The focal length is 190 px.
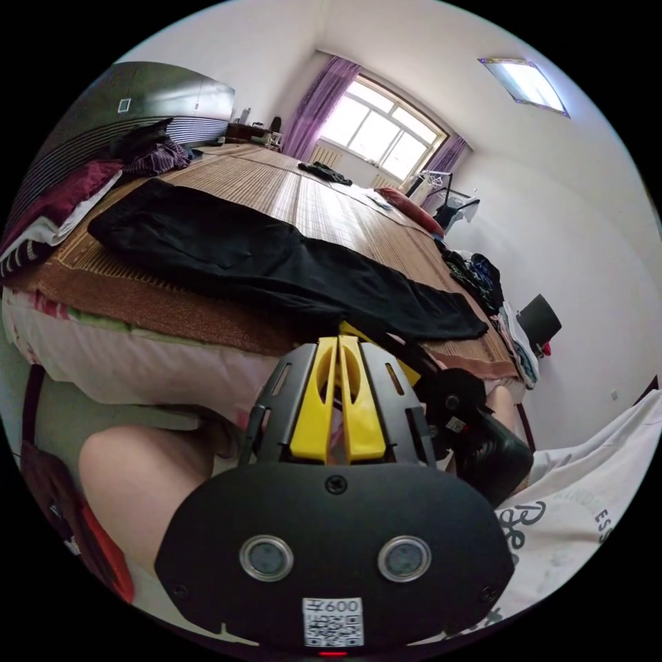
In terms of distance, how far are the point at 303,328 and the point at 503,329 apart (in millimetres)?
1546

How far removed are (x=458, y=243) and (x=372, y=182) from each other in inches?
129.76

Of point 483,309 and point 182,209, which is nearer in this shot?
point 182,209

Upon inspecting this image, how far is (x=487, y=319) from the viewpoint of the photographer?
118.7 cm

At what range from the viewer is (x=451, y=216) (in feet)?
12.062

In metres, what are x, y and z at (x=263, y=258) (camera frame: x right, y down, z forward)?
(-0.184, -0.210, 0.469)

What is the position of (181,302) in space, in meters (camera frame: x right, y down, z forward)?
(-0.296, -0.070, 0.311)

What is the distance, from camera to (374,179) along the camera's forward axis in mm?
4969

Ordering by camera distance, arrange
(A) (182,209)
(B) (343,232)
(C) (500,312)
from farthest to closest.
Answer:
(C) (500,312)
(B) (343,232)
(A) (182,209)

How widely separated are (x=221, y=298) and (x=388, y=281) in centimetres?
58.9

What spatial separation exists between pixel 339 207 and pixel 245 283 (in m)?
1.095

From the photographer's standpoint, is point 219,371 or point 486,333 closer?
point 219,371

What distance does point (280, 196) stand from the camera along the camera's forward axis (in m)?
0.868

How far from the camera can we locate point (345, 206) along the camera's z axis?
122.9 cm

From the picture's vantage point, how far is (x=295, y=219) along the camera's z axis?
2.496ft

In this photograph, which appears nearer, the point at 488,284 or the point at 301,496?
the point at 301,496

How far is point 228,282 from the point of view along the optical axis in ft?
1.190

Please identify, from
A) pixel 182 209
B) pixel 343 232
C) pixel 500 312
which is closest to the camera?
pixel 182 209

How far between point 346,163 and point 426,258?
574.2cm

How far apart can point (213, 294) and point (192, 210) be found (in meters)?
0.341

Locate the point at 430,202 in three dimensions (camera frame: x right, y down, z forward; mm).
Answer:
(2815, -3902, 4401)

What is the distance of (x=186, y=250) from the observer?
1.147 feet

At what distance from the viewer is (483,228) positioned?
370.0 centimetres
